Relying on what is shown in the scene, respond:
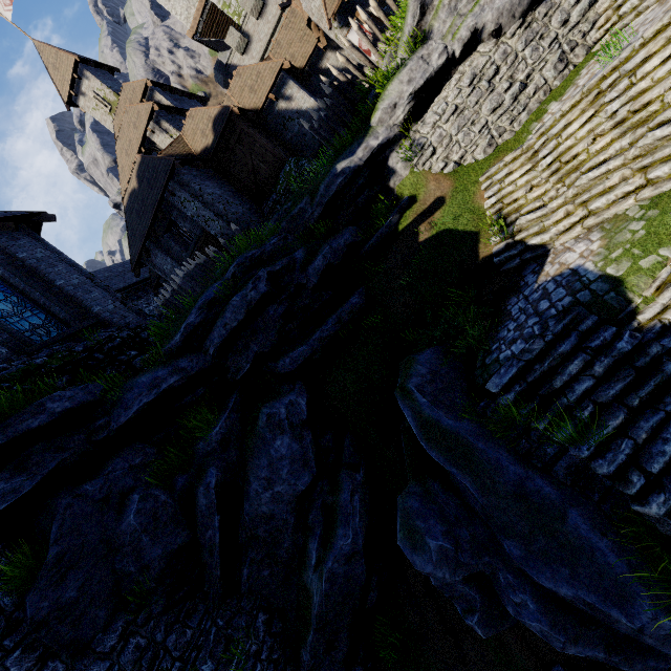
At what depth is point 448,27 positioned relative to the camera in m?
10.5

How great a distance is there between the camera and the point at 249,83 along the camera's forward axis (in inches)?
789

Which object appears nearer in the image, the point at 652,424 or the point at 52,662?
the point at 652,424

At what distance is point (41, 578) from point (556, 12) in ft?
62.6

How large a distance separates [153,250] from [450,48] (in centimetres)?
1658

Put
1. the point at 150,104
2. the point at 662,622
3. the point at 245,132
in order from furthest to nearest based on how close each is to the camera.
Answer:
the point at 150,104 > the point at 245,132 > the point at 662,622

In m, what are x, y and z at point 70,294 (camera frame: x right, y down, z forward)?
(-9.23, -1.44, 11.70)

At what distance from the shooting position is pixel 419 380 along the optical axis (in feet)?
24.0

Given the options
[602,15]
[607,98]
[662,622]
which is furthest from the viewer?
[602,15]

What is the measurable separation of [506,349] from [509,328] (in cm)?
76

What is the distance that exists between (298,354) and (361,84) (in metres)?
11.5

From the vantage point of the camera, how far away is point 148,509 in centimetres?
773

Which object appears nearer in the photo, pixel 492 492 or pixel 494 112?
pixel 492 492

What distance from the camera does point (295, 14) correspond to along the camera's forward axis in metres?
20.8

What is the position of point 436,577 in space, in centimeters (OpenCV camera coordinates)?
(161, 384, 533)

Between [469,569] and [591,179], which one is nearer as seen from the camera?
[469,569]

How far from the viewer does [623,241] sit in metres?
6.31

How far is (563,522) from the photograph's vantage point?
4918 mm

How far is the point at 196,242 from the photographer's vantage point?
1802 centimetres

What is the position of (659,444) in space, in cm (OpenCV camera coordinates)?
(454, 152, 469)

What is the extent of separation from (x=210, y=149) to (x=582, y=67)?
54.7 feet

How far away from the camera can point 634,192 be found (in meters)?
6.71

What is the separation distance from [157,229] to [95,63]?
21.9m
